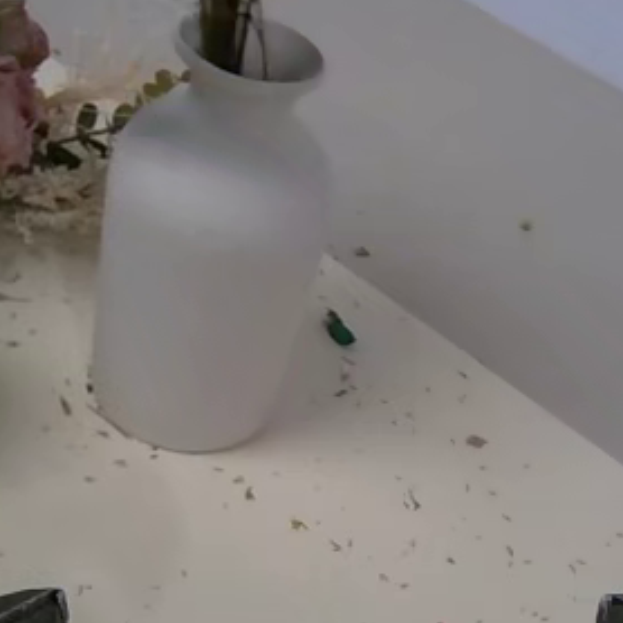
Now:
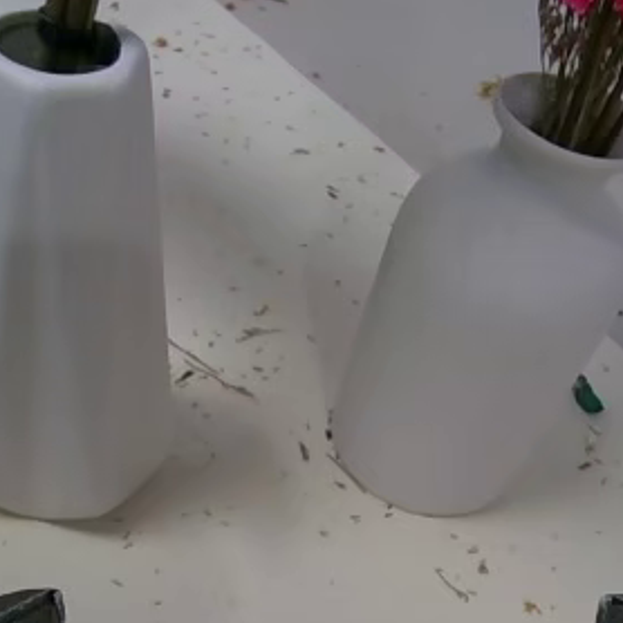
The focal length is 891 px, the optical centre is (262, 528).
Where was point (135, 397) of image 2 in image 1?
out of view
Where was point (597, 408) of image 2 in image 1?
[349, 341]
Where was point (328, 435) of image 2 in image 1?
[89, 389]
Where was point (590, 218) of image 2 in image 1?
[280, 141]
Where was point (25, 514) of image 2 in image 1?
out of view
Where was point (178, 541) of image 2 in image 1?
out of view
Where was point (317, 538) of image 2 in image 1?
[83, 486]
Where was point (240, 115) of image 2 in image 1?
out of view
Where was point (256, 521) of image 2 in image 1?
[20, 476]
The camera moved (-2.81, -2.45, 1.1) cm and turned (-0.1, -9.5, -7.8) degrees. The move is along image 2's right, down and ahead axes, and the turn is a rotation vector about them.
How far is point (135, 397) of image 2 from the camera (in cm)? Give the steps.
Match in image 1: out of view, so can't triangulate
Estimated depth: about 27.2 cm
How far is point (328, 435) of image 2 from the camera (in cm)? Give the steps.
Match in image 1: (89, 389)
Lens distortion: small
Corrected for the turn = (89, 389) rotated by (0.1, 9.5, 7.8) degrees = (258, 378)
Parallax in x = 258 - 328 = -70 px
Pixels from centre = 258 - 262 = -4 px
Depth = (focal length * move right - pixels from centre * move ahead) / parallax = (891 * (-2.81) - (-4) * 1.1) / (-70) = (-2503.71 - (-4.4)) / (-70) = -2499.31 / (-70) = 35.7 cm
